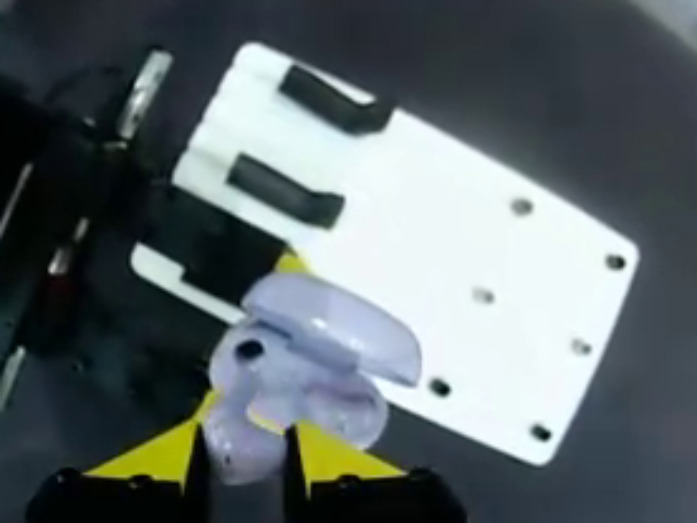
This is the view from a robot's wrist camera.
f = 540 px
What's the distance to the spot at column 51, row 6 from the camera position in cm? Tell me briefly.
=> Estimated at 29.4 centimeters.
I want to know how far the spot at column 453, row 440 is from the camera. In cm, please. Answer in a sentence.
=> The camera is 31.7 centimeters from the spot at column 453, row 440.
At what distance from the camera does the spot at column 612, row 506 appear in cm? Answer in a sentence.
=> The camera is 32.7 centimeters from the spot at column 612, row 506.
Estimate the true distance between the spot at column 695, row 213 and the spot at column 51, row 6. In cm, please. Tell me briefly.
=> About 48.2 centimeters apart.
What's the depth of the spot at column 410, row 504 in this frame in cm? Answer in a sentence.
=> It's roughly 8.5 centimeters from the lens.
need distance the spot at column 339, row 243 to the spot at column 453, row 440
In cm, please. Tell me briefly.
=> approx 14.2 centimeters
